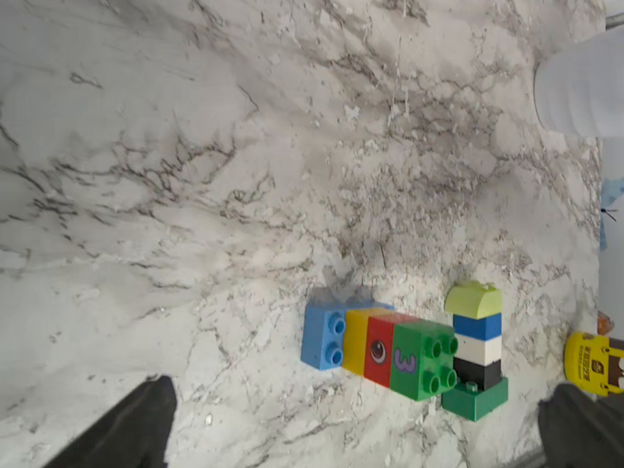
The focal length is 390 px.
- Image up/down needed from the tool axis for the brick near (471, 403): Down
- the brick near (471, 403) lateral side relative to the gripper: Right
- the brick near (471, 403) distance to camera: 32 centimeters
